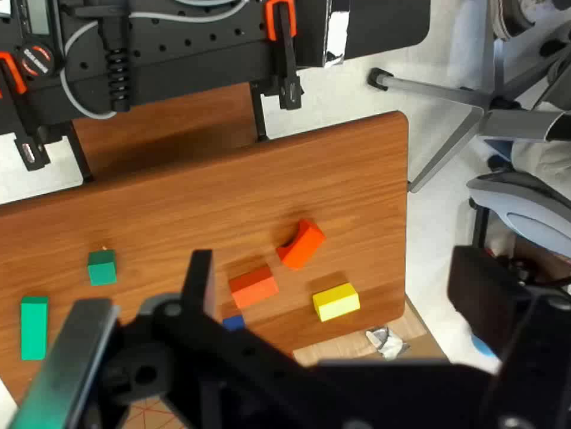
**Question:** Say the depth of point 555,146. Round it.
**Answer:** About 85 centimetres from the camera.

**Question:** Say the depth of point 446,183. Round it.
**Answer:** About 162 centimetres from the camera.

**Question:** Say the depth of the yellow block at pixel 336,302. Round it.
**Answer:** About 65 centimetres from the camera.

**Question:** Say the depth of point 57,267. Round it.
**Answer:** About 52 centimetres from the camera.

**Question:** Say the depth of point 551,307. Round it.
**Answer:** About 11 centimetres from the camera.

**Question:** Say the depth of point 467,89. Round it.
**Answer:** About 144 centimetres from the camera.

